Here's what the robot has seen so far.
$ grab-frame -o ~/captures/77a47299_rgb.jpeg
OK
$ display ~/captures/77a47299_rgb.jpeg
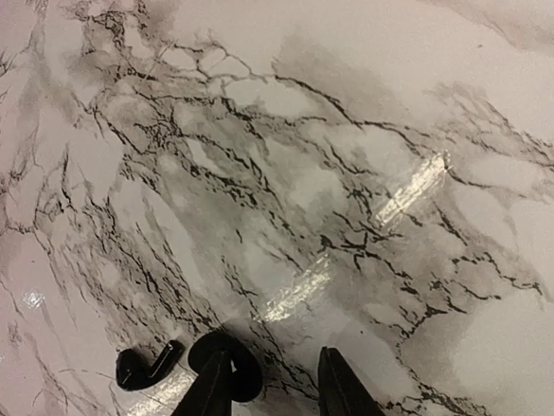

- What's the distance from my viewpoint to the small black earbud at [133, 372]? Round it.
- 11 cm
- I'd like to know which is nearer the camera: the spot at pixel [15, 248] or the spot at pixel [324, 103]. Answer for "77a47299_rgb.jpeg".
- The spot at pixel [324, 103]
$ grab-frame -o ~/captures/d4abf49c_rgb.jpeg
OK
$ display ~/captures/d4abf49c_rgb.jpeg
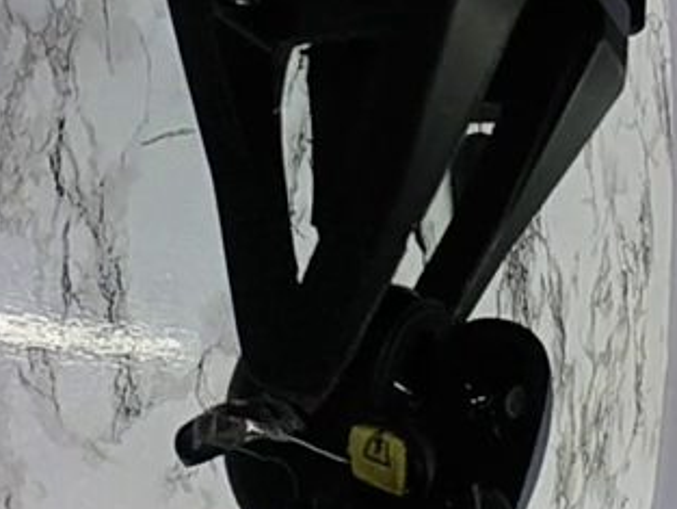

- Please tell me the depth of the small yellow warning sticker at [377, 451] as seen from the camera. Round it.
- 10 cm
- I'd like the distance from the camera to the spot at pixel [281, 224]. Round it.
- 12 cm
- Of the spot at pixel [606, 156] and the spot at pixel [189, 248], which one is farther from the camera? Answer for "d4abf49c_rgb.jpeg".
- The spot at pixel [606, 156]
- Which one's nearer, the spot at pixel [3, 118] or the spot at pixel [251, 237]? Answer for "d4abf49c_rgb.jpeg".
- The spot at pixel [251, 237]
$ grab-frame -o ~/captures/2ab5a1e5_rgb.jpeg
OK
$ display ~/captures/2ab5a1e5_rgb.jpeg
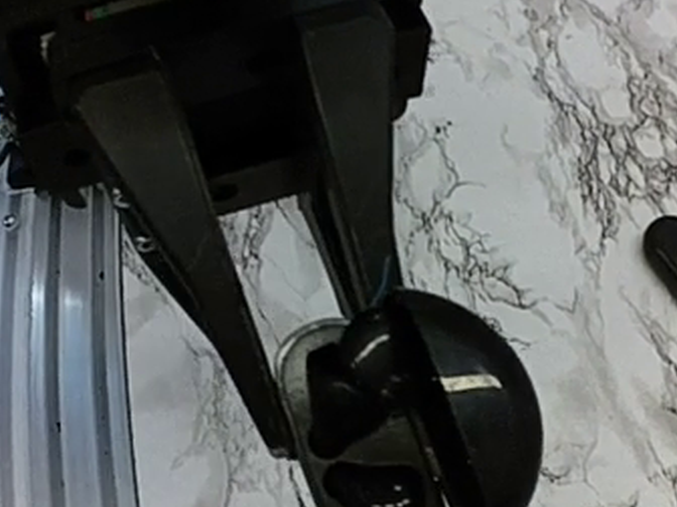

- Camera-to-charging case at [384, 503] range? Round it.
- 11 cm
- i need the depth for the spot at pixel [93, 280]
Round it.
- 40 cm
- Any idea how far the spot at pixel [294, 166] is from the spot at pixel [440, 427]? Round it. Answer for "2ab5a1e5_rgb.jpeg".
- 9 cm
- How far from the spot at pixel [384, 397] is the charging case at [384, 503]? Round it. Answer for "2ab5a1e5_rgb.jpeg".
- 2 cm
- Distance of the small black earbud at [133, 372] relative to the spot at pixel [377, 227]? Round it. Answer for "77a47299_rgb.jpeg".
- 11 cm
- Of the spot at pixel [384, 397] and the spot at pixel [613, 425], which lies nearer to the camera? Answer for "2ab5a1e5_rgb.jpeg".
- The spot at pixel [384, 397]
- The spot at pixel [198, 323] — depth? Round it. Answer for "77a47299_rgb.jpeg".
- 11 cm
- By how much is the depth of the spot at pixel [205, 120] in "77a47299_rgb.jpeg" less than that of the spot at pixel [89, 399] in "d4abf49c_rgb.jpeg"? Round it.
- 17 cm
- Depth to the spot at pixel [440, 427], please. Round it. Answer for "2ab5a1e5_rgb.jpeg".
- 11 cm
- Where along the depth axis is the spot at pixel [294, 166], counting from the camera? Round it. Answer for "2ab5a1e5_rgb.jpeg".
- 18 cm
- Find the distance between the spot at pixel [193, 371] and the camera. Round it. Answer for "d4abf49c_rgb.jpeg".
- 33 cm
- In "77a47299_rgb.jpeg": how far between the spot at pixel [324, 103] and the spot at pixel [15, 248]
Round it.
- 18 cm
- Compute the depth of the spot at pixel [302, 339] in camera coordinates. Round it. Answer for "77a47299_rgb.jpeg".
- 10 cm
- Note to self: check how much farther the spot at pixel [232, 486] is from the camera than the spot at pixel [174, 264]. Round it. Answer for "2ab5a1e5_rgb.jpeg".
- 21 cm
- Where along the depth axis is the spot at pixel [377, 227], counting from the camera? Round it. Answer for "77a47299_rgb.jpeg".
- 10 cm
